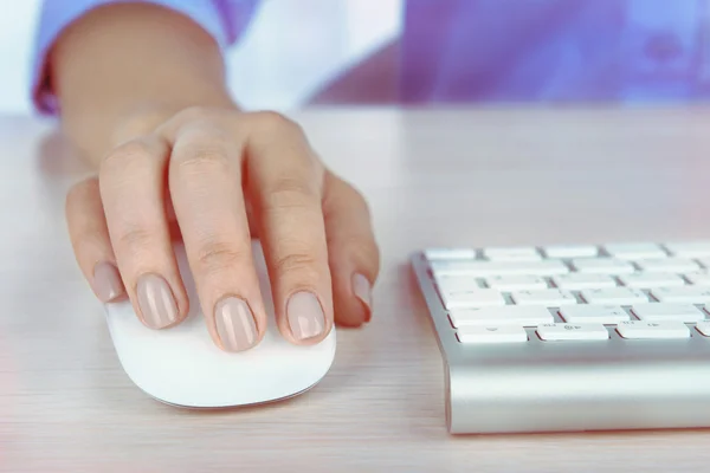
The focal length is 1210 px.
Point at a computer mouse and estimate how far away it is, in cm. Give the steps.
Location: (210, 365)
Edges: (113, 342), (328, 368)
Span in the image = sqrt((328 - 113)^2 + (368 - 342)^2) = 217 px
Real span ≈ 5.2 cm
Distance from the camera = focal length * real span / span in the image = 1210 * 5.2 / 217 = 29.0 cm
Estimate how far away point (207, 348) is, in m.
0.291
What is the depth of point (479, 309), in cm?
31.0
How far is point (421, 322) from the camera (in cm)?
34.0
